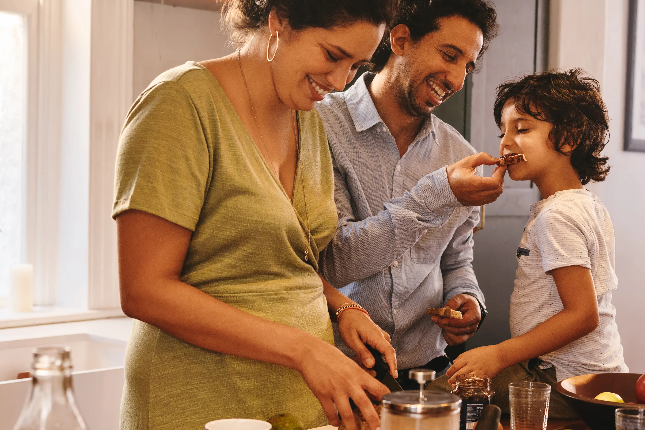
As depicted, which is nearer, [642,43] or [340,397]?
[340,397]

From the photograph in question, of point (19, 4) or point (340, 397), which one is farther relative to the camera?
point (19, 4)

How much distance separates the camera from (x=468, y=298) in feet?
7.13

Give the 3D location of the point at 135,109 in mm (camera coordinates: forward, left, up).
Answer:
(1564, 298, 169)

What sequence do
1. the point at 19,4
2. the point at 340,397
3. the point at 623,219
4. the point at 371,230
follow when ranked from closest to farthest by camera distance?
the point at 340,397, the point at 371,230, the point at 19,4, the point at 623,219

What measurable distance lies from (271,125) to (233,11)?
230 millimetres

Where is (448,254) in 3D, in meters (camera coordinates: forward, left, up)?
(2.37, -0.31, -0.10)

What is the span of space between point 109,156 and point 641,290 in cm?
289

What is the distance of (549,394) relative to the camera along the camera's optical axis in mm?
1521

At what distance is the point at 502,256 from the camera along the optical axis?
136 inches

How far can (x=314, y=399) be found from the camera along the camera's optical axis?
1.66 metres

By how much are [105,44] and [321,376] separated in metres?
2.09

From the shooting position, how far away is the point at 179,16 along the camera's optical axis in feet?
11.1

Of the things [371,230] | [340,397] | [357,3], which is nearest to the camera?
[340,397]

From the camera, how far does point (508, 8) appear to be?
3449mm

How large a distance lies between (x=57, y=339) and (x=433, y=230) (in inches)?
52.7

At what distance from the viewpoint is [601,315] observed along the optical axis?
2.11m

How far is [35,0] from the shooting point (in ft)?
10.9

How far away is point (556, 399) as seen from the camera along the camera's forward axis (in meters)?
1.89

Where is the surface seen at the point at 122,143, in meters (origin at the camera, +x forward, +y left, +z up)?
(1.52, 0.31, 0.11)

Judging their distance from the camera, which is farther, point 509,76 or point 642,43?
point 642,43

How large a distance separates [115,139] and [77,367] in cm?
75

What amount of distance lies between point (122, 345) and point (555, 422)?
1569mm
